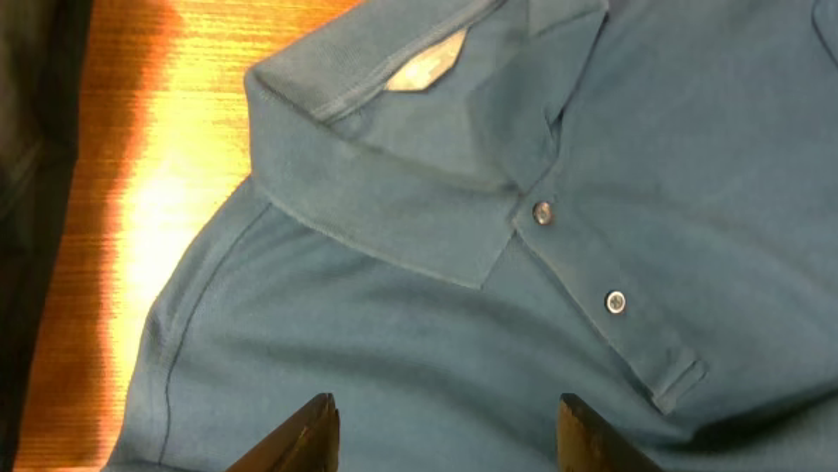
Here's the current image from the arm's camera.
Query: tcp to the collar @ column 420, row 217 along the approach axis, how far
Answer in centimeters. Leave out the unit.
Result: 14.5
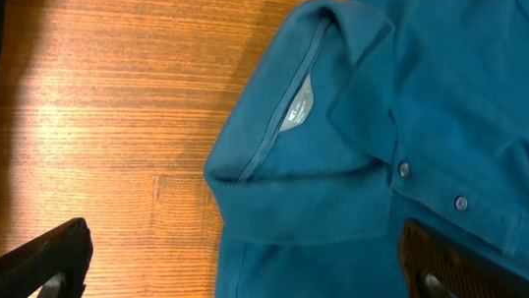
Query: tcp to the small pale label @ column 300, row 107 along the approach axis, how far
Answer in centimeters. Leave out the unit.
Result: 14.3
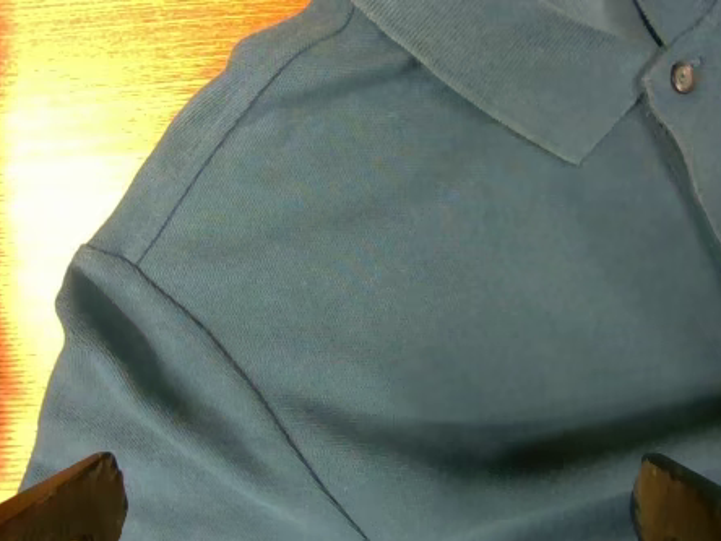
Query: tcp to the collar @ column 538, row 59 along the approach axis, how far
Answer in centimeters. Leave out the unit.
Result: 13.9
